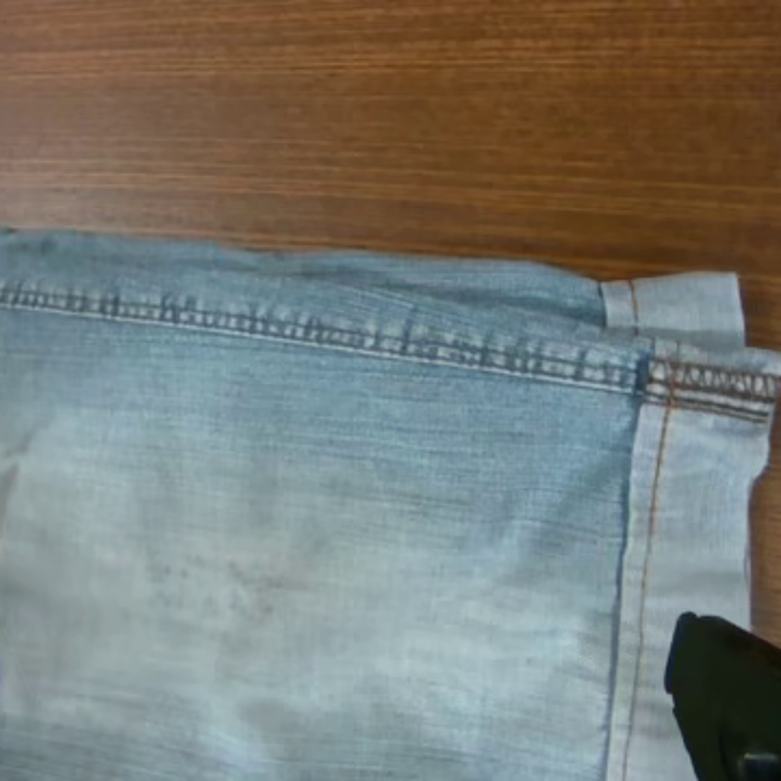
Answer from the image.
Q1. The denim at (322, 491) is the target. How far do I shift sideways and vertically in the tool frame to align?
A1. 0.9 cm to the left, then 5.3 cm down

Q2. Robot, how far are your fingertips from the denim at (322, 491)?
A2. 13.2 cm

